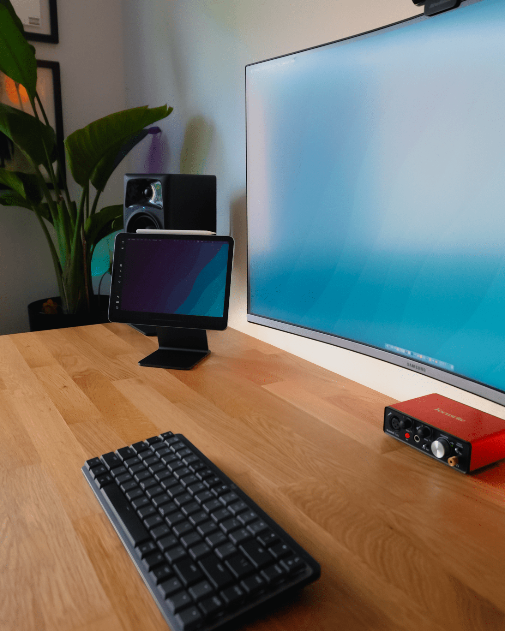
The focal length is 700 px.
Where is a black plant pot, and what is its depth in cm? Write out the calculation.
Position in the image: (66, 318)
Edge pixels: (27, 318), (107, 311)
Size in pixels = √((107 - 27)² + (318 - 311)²) = 80 px
True size ≈ 23.3 cm
Distance = focal length × true size / size in pixels = 700 × 23.3 / 80 = 203.9 cm
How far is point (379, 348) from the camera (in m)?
1.045
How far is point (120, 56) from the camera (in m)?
2.281
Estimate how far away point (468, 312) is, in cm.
92.6
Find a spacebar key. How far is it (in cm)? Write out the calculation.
Position in the image: (125, 515)
Edge pixels: (107, 485), (142, 542)
Size in pixels = √((142 - 107)² + (542 - 485)²) = 67 px
True size ≈ 8.2 cm
Distance = focal length × true size / size in pixels = 700 × 8.2 / 67 = 85.7 cm
